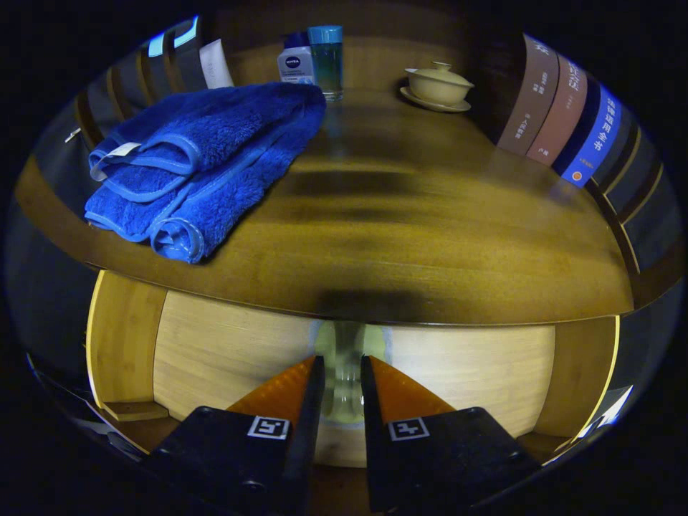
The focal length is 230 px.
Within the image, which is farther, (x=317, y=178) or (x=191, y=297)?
(x=317, y=178)

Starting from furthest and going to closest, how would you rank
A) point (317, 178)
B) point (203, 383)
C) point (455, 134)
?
point (455, 134)
point (317, 178)
point (203, 383)

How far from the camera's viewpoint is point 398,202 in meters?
0.13

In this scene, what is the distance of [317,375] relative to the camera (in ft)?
0.30

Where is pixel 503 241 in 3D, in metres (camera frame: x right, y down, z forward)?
(0.095, -0.013, 0.117)

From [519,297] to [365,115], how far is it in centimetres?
21.7

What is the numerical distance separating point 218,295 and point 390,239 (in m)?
0.10

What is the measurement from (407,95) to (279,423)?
33.3 centimetres

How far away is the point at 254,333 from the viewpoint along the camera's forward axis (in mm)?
109

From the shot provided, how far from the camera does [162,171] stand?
0.327 ft

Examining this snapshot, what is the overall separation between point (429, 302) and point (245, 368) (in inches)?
3.98

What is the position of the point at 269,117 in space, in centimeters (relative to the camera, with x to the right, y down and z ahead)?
(-4.8, -10.6, 12.1)

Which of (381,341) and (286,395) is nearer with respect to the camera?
(286,395)

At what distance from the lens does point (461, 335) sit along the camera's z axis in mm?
103

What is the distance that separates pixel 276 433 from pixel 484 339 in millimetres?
109

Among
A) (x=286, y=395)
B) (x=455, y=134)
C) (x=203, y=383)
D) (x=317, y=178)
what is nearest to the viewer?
(x=286, y=395)

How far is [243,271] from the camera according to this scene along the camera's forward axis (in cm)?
11.2

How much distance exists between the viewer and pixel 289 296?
107mm

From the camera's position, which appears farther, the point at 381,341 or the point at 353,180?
the point at 353,180

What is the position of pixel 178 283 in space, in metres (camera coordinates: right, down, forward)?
(-0.095, 0.015, 0.110)

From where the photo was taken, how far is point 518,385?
88mm

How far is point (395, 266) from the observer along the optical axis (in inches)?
4.40

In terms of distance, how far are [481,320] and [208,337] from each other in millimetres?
145
